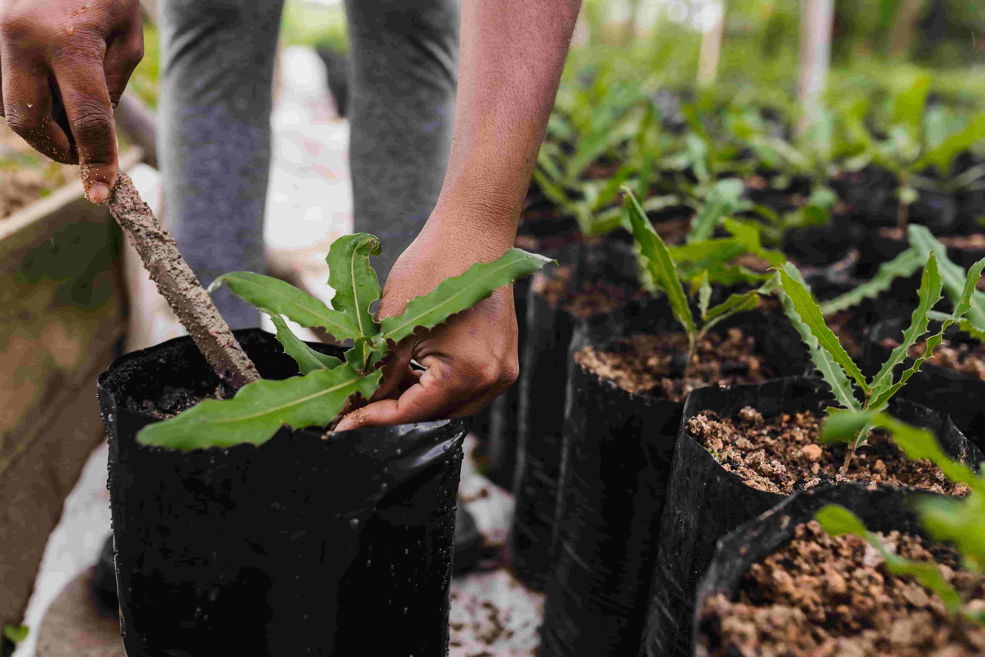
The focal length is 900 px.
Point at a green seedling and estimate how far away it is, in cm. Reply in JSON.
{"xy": [317, 366], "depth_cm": 45.0}
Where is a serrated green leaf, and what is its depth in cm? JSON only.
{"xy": [263, 410], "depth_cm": 37.5}
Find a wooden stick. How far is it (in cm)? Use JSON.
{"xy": [180, 286], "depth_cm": 45.8}
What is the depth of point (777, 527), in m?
0.37
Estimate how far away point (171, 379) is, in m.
0.48
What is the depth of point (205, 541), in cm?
40.0
